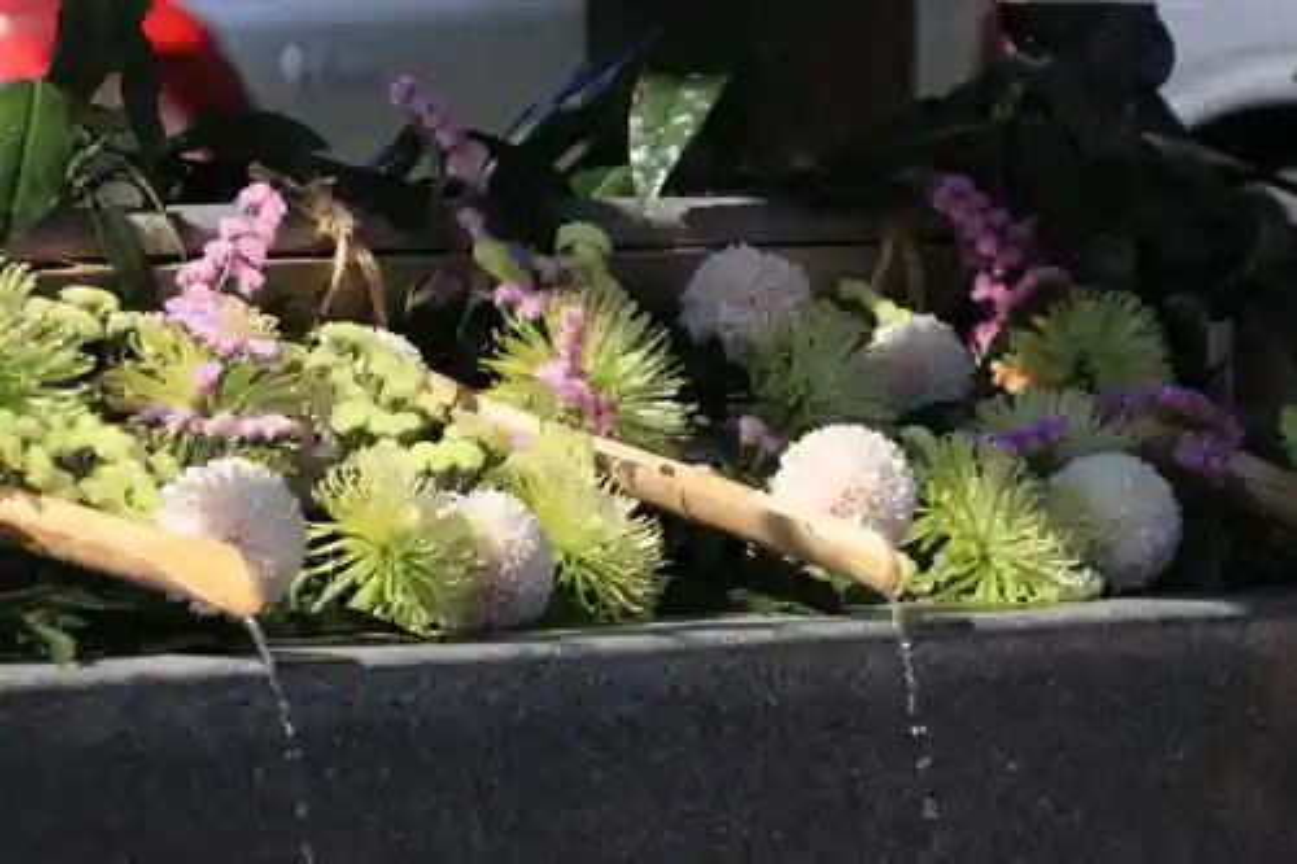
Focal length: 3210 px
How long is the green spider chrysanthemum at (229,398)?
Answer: ~0.3 feet
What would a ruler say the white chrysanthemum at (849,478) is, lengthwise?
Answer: ~0.2 feet
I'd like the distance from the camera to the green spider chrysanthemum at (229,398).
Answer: ~4.4 feet
